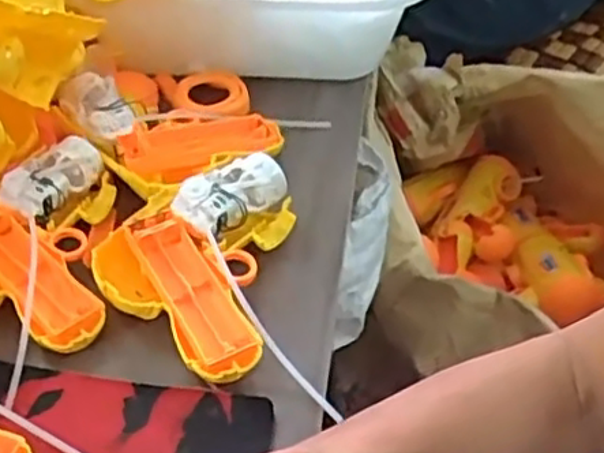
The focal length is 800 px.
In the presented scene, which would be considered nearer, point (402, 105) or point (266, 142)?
point (266, 142)

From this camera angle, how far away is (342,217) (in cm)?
54.6

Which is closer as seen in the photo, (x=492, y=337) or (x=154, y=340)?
(x=154, y=340)

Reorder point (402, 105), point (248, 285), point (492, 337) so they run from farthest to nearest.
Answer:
point (402, 105) → point (492, 337) → point (248, 285)

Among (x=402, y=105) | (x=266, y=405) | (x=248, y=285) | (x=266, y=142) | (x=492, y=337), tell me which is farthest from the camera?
(x=402, y=105)

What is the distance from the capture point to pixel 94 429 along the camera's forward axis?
41.5 centimetres

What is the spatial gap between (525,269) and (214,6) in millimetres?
504

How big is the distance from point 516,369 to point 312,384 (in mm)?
116

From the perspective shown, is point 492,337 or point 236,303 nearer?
point 236,303

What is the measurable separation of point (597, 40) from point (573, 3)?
0.074 metres

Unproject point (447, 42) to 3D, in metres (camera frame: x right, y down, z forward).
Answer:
(0.185, -0.235, 1.086)

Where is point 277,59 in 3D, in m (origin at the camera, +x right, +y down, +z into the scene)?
(-0.020, -0.129, 0.634)

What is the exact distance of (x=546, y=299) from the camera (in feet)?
2.812

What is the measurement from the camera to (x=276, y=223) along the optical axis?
1.671 feet

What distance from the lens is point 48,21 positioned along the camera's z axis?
467 millimetres

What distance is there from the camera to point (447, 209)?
3.236 ft

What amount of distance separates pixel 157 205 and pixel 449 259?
0.480 metres

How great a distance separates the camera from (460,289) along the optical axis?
2.346ft

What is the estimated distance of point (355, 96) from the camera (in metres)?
0.643

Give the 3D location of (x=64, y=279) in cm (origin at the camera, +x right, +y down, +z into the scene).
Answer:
(-14.1, 3.1, 46.5)

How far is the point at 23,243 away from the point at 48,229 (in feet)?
0.057

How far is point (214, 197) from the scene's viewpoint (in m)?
0.495

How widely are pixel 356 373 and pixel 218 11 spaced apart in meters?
0.393
